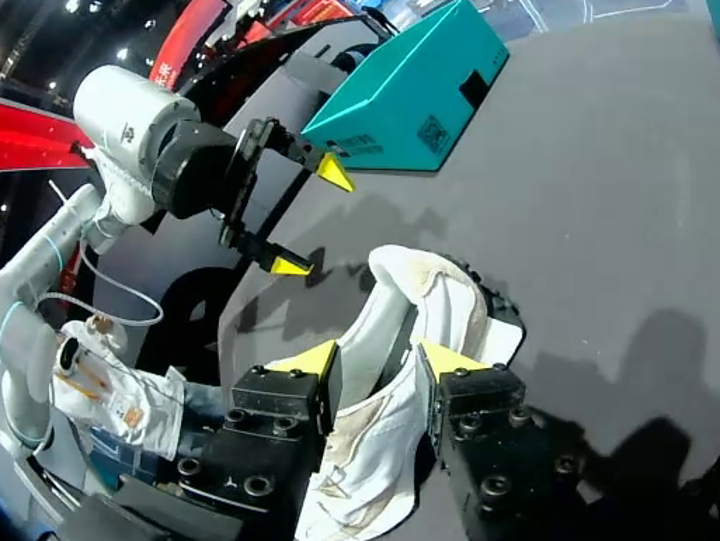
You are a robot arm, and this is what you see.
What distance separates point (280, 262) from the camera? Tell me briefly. Close to 0.282 meters.
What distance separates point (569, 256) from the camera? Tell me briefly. Close to 0.195 meters.
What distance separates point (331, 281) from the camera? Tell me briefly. Close to 0.474 meters.
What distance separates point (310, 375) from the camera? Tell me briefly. Close to 0.094 meters.
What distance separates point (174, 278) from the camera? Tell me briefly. Close to 2.302 meters.
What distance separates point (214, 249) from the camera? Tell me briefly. Close to 2.410 meters.
